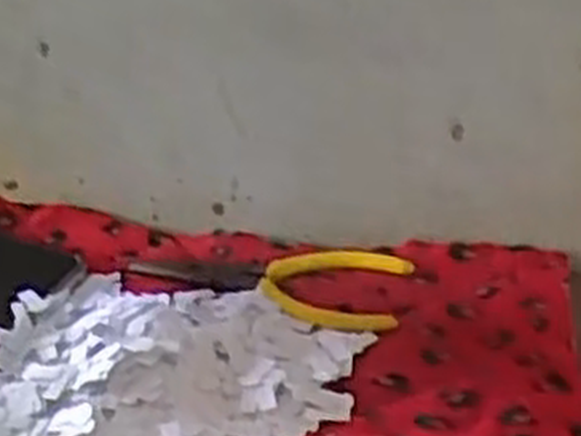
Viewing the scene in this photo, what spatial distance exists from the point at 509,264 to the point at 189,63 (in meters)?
0.16

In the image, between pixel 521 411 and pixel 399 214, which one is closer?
pixel 521 411

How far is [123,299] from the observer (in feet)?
1.68

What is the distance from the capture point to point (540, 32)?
1.560 ft

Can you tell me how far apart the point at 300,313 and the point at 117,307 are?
0.08m

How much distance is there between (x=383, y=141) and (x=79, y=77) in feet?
0.44

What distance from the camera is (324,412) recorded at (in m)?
0.46

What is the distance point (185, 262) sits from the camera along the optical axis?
53.6 centimetres

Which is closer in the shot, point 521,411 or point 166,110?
point 521,411

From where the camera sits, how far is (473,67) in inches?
19.40

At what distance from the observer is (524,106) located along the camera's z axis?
50.4 centimetres

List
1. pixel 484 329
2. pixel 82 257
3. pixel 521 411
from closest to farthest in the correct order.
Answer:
1. pixel 521 411
2. pixel 484 329
3. pixel 82 257

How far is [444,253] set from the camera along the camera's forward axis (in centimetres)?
52.8

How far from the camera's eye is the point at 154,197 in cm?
56.2

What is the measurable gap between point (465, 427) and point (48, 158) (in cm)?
23.7

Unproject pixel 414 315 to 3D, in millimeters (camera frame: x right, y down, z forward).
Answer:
(52, 41, 502)

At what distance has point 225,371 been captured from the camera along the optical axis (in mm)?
471

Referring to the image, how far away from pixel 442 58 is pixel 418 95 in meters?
0.02

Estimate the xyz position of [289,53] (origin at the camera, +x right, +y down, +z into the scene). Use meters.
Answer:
(0.000, -0.067, 0.495)

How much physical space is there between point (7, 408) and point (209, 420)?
0.08 meters

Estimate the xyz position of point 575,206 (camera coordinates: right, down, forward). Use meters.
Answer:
(0.123, -0.005, 0.523)

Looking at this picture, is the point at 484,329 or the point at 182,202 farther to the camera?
the point at 182,202

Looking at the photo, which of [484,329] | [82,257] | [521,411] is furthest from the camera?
[82,257]
